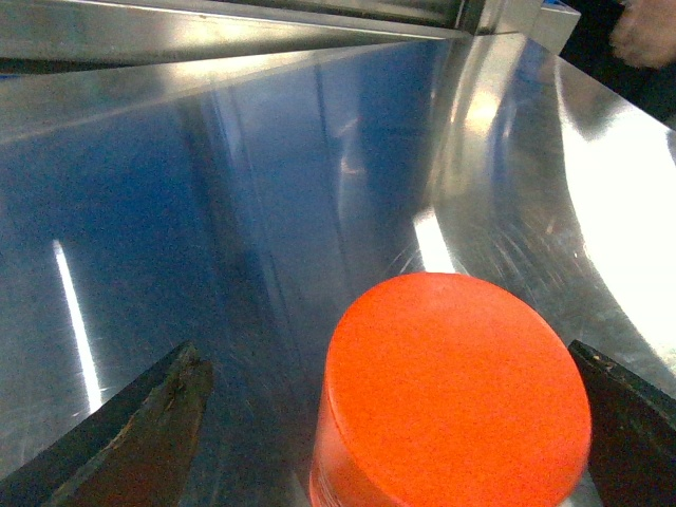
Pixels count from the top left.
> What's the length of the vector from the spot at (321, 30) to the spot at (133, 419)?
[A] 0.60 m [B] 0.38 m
B
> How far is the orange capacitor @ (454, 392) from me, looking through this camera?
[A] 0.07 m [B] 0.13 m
A
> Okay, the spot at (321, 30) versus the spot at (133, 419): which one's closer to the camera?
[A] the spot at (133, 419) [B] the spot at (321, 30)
A
